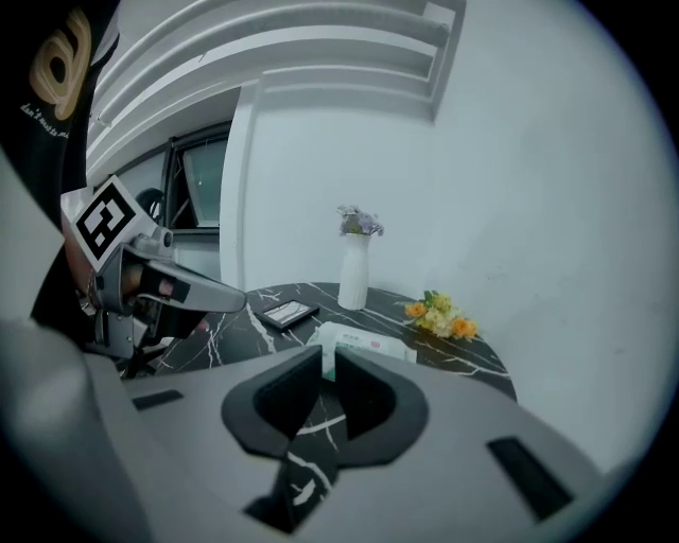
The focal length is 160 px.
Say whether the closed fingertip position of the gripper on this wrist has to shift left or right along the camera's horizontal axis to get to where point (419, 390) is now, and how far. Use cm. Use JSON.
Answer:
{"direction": "right", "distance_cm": 4.3}

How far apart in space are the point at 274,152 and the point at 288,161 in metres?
0.094

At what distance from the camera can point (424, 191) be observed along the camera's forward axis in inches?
26.38

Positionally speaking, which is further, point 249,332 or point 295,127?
point 295,127

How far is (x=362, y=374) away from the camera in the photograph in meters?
0.076

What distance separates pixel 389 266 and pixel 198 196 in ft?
5.390

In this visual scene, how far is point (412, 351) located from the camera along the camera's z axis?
0.900 feet

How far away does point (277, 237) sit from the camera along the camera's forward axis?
740 mm

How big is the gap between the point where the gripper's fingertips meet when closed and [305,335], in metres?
0.272

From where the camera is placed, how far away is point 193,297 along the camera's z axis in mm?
120

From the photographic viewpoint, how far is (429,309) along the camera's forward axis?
0.395 metres

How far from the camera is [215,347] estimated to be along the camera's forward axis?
0.264 meters

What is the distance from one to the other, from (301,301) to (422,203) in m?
0.711

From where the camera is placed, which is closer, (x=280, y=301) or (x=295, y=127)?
(x=280, y=301)

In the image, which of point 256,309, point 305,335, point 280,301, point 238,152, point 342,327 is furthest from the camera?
point 238,152

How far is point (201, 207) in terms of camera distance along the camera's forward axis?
1.135m

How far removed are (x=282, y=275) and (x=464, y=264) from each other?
78.0 centimetres

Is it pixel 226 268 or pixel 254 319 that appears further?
pixel 226 268

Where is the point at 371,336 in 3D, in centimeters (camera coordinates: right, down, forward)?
(7.3, 12.6, 28.5)

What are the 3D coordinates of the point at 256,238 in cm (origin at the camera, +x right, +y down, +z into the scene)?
(-38.4, -16.1, 74.4)

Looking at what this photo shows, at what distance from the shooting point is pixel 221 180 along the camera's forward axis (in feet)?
3.419

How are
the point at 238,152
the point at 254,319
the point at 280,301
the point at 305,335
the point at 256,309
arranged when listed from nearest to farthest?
the point at 305,335 < the point at 254,319 < the point at 256,309 < the point at 280,301 < the point at 238,152

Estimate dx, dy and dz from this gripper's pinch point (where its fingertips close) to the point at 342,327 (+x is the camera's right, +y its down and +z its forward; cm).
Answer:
(2.5, 6.5, 21.1)

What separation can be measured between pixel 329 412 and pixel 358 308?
0.342 m

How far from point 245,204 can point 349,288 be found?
2.164 ft

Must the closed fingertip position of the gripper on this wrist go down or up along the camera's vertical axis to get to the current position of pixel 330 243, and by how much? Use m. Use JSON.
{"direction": "up", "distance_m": 0.180}

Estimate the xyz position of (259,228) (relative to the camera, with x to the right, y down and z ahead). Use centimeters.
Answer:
(-36.4, -20.6, 73.2)
